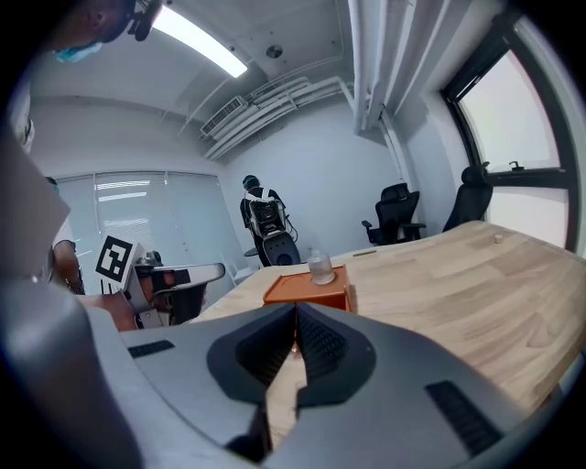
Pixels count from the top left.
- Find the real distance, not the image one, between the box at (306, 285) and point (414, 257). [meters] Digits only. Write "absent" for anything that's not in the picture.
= 0.43
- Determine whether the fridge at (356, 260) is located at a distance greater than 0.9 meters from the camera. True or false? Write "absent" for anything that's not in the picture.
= absent
